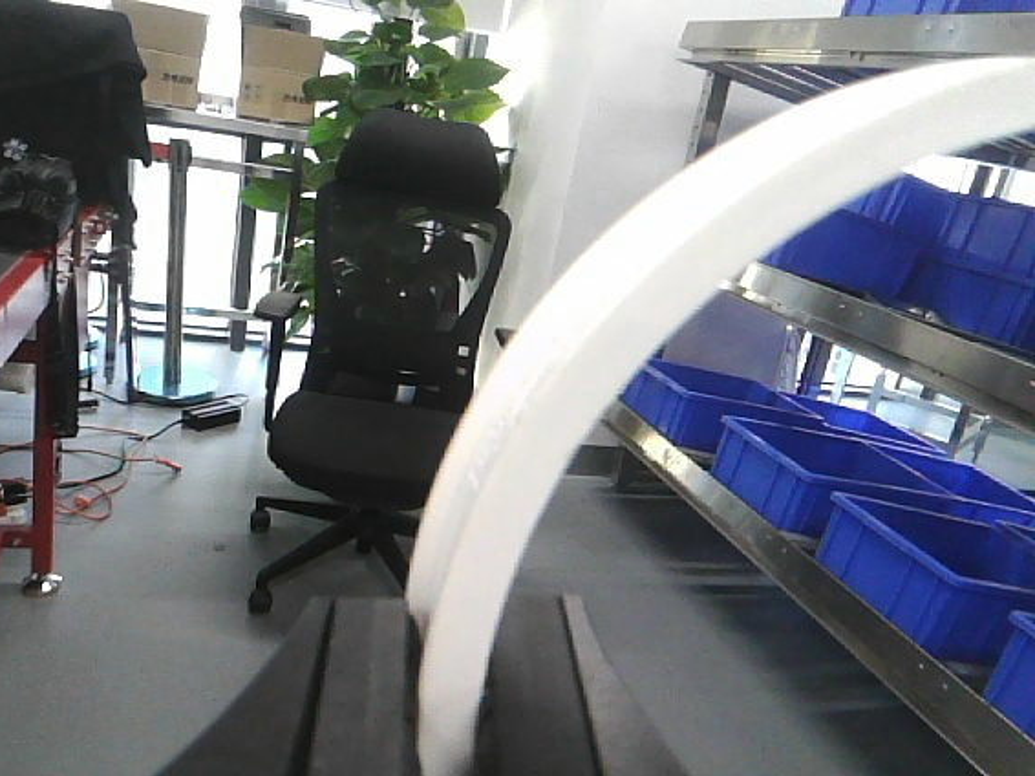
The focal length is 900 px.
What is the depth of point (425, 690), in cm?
8.6
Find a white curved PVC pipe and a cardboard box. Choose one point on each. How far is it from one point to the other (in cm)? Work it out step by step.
White curved PVC pipe: at (812, 156), depth ~ 8.1 cm
Cardboard box: at (280, 59), depth ~ 289.6 cm
Gap in the image plane ~ 117.8 cm
Depth gap = 289.6 - 8.1 = 281.5 cm
Distance = sqrt(gap in the image plane**2 + depth gap**2) = sqrt(117.8**2 + 281.5**2) = 305.2 cm
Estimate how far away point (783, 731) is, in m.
1.887
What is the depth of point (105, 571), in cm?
203.5
